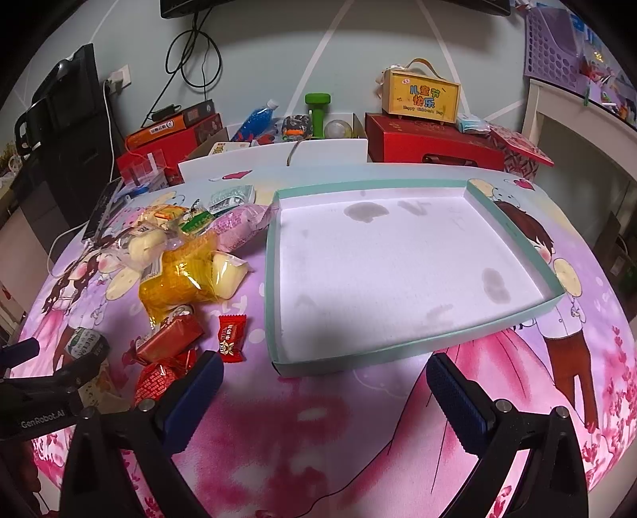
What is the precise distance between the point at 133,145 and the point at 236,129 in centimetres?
33.9

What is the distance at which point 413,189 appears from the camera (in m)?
0.317

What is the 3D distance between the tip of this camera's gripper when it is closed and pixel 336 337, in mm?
64

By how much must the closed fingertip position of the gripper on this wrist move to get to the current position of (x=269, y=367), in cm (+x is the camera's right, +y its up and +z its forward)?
(-4.2, -3.1, 5.0)

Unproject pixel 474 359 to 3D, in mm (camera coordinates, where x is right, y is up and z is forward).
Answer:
(126, -64, 167)

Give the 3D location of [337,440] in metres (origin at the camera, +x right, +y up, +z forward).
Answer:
(0.010, -0.107, 0.140)

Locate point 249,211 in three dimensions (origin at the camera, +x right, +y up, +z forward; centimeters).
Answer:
(-6.7, 6.4, 21.2)

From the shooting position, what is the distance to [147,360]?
0.506 ft

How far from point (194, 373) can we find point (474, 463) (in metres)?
0.184

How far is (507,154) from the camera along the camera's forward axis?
45.6cm

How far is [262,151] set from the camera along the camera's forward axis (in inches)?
16.66

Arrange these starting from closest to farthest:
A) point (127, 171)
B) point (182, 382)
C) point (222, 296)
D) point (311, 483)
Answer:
point (182, 382), point (311, 483), point (222, 296), point (127, 171)

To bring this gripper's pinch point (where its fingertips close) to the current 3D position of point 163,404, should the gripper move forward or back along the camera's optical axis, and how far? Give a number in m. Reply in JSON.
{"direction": "back", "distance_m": 0.067}

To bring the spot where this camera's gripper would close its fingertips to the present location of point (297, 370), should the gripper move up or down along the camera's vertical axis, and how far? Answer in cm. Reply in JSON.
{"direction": "down", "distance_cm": 2.7}

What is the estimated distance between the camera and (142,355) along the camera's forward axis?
15.2 centimetres

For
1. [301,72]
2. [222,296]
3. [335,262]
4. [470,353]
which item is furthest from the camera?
[301,72]

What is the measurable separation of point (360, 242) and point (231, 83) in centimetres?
69.5

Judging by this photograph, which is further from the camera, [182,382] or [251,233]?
[251,233]

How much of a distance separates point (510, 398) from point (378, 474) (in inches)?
4.74

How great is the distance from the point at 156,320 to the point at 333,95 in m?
0.717

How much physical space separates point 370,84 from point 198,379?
0.781m

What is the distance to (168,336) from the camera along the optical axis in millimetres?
165

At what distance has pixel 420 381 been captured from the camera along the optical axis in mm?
163

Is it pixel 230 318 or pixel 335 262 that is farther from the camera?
pixel 335 262

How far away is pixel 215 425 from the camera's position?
0.482ft

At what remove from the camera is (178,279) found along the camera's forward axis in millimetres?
182

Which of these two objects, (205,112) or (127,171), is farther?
(205,112)
